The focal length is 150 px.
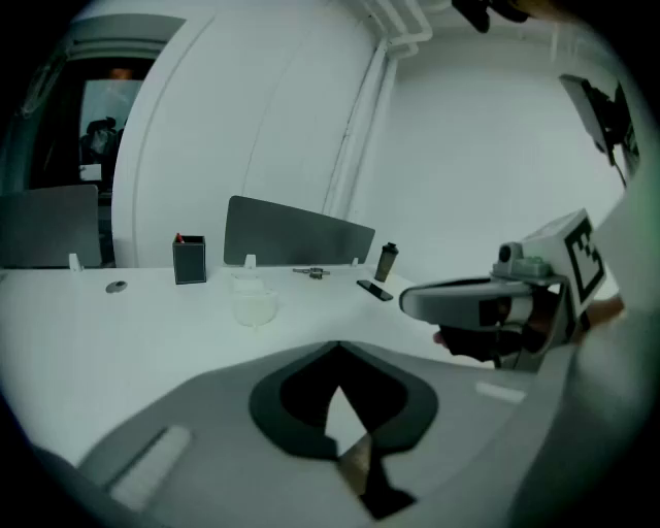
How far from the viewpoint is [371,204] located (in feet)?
3.43

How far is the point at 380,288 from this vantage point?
65.0 centimetres

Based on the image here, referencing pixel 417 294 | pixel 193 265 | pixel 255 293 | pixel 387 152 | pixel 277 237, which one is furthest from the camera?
pixel 387 152

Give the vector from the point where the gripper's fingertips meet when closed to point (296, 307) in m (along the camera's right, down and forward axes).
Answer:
(-0.098, 0.063, 0.285)

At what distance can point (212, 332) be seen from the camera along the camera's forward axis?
0.24m

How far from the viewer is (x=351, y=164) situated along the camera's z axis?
3.080 feet

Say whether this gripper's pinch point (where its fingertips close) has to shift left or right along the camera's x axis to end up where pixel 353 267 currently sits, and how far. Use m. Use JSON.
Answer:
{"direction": "right", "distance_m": 0.121}

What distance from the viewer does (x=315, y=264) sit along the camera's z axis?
2.399ft

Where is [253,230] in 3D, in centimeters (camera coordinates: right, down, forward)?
(-26.2, -11.3, 48.9)

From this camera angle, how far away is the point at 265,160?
61.6 cm

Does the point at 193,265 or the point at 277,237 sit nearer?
the point at 193,265

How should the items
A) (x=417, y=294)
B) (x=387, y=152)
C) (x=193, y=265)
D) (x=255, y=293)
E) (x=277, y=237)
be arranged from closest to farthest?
(x=417, y=294) < (x=255, y=293) < (x=193, y=265) < (x=277, y=237) < (x=387, y=152)

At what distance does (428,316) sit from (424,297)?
0.042 feet

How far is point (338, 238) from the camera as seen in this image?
0.76m

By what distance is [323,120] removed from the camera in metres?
0.69

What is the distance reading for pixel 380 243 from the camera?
1.02 metres

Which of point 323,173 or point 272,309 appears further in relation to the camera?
point 323,173

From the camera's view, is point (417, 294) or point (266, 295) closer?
point (417, 294)

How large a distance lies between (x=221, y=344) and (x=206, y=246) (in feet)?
1.83

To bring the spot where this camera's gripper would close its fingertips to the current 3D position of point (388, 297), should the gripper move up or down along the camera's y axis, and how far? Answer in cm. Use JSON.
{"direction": "down", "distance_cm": 7.8}

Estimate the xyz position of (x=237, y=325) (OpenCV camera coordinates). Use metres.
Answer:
(-0.192, 0.127, 0.281)

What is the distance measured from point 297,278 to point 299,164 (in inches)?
24.11

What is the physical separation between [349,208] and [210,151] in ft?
2.80

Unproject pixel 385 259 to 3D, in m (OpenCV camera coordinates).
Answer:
(0.270, -0.022, 0.745)

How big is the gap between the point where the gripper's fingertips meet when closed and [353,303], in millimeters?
392

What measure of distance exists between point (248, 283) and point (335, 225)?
48.7cm

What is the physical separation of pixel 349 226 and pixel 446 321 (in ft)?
2.36
